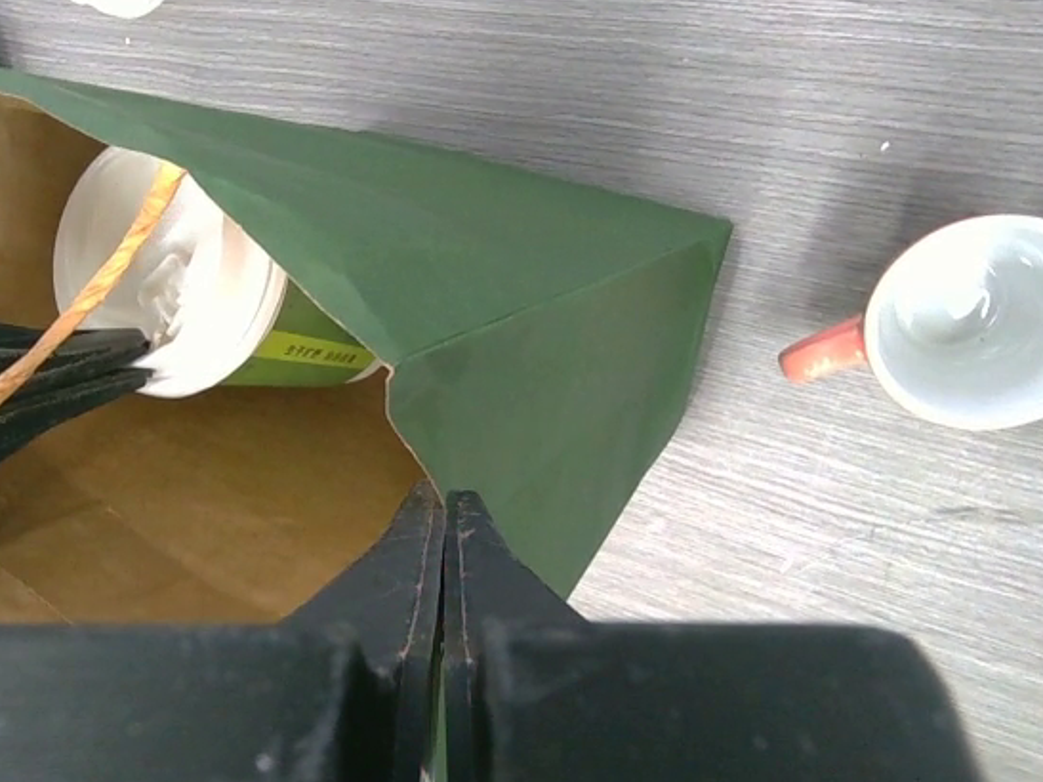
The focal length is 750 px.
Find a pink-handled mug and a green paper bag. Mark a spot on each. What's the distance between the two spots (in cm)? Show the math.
Pink-handled mug: at (958, 332), depth ≈ 29.2 cm
Green paper bag: at (529, 304), depth ≈ 16.3 cm
Gap across the image ≈ 18.2 cm
Depth gap = 29.2 − 16.3 = 12.9 cm
Straight-line distance = √(gap across the image² + depth gap²) = √(18.2² + 12.9²) = 22.3 cm
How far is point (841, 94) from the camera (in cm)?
31.1
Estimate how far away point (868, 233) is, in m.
0.319
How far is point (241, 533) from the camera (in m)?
0.250
